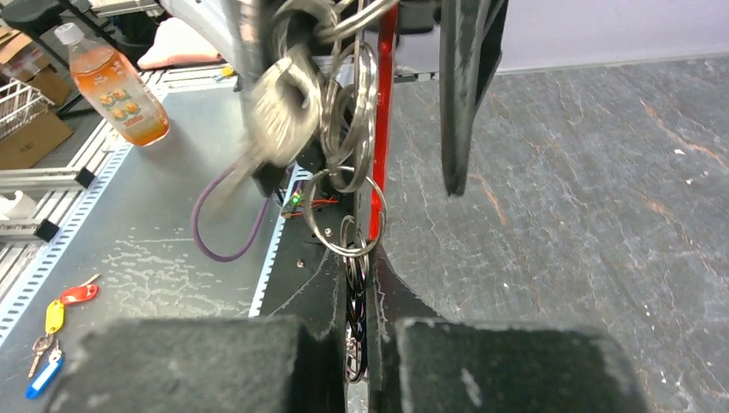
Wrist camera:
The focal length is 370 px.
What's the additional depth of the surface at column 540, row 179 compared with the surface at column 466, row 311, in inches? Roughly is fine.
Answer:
3 in
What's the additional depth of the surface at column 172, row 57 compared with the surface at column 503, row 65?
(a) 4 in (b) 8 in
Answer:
(b) 8 in
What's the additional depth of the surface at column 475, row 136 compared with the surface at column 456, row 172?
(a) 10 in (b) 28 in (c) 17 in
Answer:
(c) 17 in
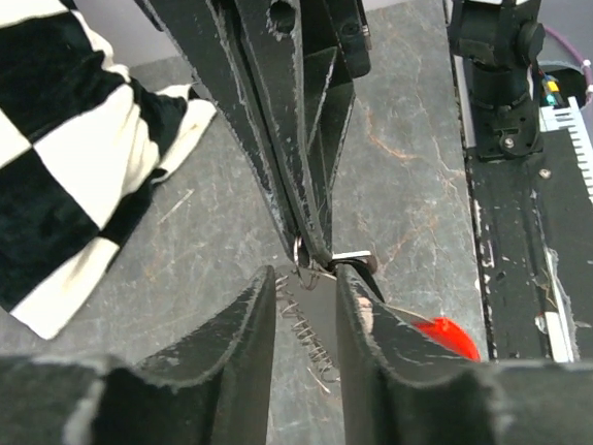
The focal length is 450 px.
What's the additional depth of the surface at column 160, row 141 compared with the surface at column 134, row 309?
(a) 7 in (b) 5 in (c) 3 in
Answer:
(b) 5 in
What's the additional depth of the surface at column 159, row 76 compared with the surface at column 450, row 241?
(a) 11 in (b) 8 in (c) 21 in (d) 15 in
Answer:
(d) 15 in
